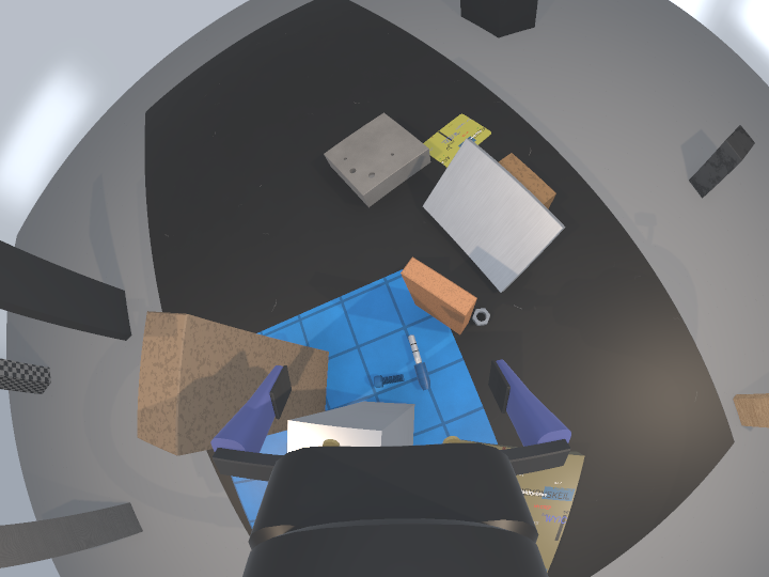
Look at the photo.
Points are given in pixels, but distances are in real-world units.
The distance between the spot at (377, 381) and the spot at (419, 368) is 4.3cm.
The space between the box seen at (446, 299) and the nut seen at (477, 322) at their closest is 0.6cm.
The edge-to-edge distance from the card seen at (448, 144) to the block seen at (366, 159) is 0.5cm.
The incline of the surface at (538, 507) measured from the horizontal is 8 degrees.
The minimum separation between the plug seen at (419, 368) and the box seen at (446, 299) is 2.7cm.
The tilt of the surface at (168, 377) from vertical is 90 degrees.
